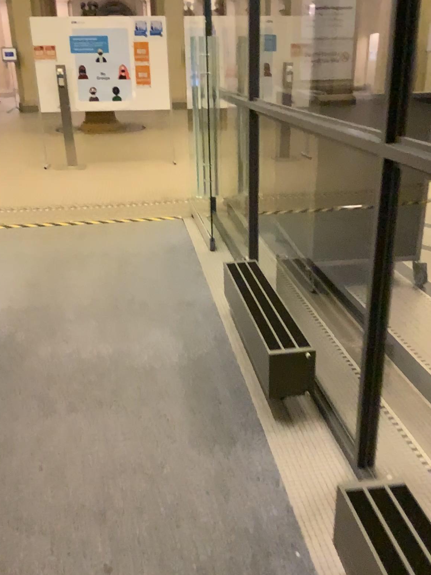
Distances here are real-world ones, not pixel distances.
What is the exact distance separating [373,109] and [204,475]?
10.0ft

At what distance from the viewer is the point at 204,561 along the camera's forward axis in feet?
5.65

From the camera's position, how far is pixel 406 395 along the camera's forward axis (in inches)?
97.4

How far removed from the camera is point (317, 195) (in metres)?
3.71

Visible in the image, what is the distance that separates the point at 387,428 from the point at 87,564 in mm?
1296

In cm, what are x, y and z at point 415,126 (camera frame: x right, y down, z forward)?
(125, -101, 368)

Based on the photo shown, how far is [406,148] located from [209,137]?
309 cm

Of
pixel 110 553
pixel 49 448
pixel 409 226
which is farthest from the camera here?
pixel 49 448

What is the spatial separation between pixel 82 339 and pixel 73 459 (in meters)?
1.06

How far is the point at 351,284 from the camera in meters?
3.83

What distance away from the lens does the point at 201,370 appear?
2821 millimetres

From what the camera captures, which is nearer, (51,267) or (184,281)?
(184,281)

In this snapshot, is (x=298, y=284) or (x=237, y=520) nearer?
(x=237, y=520)

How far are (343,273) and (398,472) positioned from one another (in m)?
2.05

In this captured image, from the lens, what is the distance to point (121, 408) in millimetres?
2523

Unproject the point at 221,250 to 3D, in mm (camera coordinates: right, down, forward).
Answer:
(43, -280, 4506)

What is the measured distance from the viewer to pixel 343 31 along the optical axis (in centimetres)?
456

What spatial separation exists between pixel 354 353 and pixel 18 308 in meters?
2.12

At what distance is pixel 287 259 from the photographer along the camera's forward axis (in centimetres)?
367

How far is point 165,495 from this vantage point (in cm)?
200

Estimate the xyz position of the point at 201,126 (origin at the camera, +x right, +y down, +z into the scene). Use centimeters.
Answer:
(-10, -121, 446)

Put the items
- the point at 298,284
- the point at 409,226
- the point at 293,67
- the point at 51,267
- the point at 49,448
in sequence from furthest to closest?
the point at 293,67, the point at 51,267, the point at 298,284, the point at 49,448, the point at 409,226

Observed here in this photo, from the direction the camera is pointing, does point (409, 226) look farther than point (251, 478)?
No
